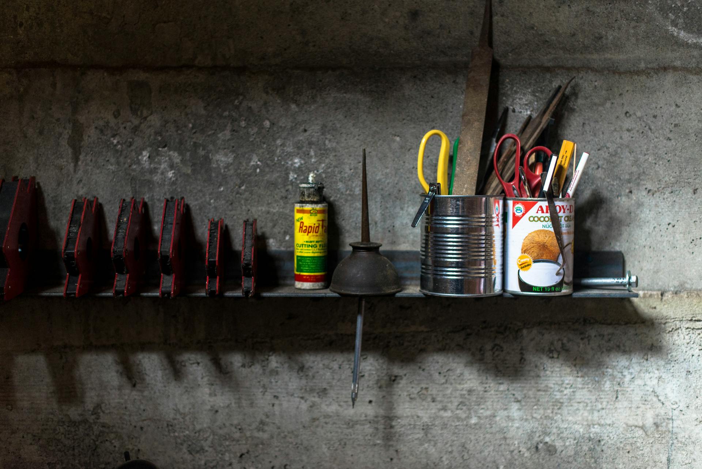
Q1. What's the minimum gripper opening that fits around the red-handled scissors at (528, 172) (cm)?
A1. 7.5 cm.

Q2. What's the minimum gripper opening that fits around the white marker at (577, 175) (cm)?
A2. 0.9 cm.

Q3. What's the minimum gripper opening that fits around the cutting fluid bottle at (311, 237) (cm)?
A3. 3.6 cm.

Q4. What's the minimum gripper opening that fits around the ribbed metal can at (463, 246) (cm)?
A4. 9.4 cm.

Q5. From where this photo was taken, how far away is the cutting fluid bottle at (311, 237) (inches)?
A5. 30.1 in.

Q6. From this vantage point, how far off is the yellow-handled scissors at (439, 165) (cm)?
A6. 74.9 cm.

